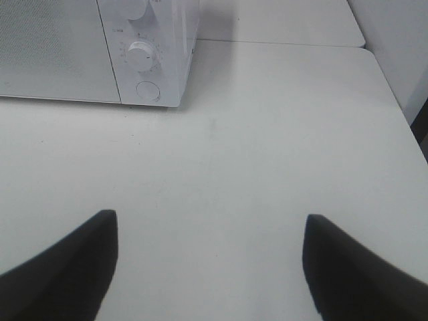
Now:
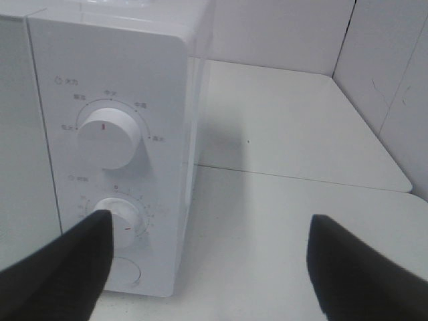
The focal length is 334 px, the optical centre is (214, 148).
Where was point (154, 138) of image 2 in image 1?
[155, 0]
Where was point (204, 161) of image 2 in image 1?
[203, 36]
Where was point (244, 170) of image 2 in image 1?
[233, 40]
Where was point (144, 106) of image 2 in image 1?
out of view
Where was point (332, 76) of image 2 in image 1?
out of view
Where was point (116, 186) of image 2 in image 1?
[138, 34]
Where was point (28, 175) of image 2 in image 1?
[90, 30]
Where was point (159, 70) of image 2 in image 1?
out of view
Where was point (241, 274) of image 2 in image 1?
[223, 99]
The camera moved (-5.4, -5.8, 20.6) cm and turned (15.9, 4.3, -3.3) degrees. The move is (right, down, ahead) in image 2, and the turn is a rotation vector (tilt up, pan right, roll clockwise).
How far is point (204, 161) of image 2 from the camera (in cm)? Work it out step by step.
In image 1: (203, 36)
Lens distortion: small
Without the rotation = (203, 36) rotated by (-15.9, -4.3, 3.3) degrees = (182, 131)
Disparity in y = 131 - 161 = -30 px
Pixels from centre = 131 - 148 = -17 px
Depth = (focal length * move down - pixels from centre * move ahead) / disparity = (334 * (-5.8) - (-17) * 20.6) / (-30) = (-1937.2 - (-350.2)) / (-30) = -1587 / (-30) = 52.9 cm
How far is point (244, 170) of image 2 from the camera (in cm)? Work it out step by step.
In image 1: (233, 40)
Lens distortion: small
Without the rotation = (233, 40) rotated by (-15.9, -4.3, 3.3) degrees = (211, 137)
Disparity in x = 211 - 244 = -33 px
Pixels from centre = 211 - 214 = -3 px
Depth = (focal length * move right - pixels from centre * move ahead) / disparity = (334 * (-5.4) - (-3) * 20.6) / (-33) = (-1803.6 - (-61.8)) / (-33) = -1741.8 / (-33) = 52.8 cm
